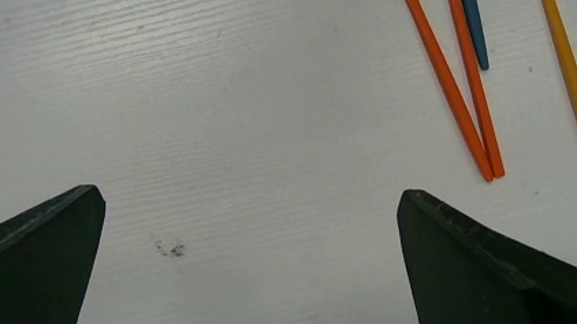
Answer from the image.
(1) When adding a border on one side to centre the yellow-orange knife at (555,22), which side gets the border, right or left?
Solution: right
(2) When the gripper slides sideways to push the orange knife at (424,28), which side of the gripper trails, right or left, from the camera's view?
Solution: left
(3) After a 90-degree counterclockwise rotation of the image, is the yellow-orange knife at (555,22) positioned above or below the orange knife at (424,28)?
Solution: above
